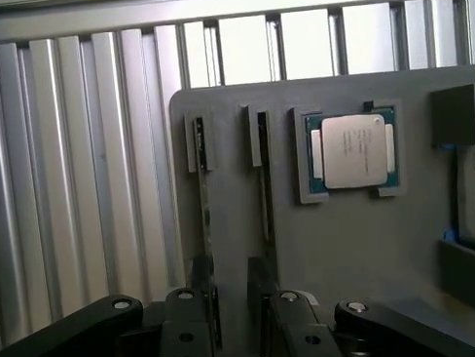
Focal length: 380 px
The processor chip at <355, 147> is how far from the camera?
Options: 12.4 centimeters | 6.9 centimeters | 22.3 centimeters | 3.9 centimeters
22.3 centimeters
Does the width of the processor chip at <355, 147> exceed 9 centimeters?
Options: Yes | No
No
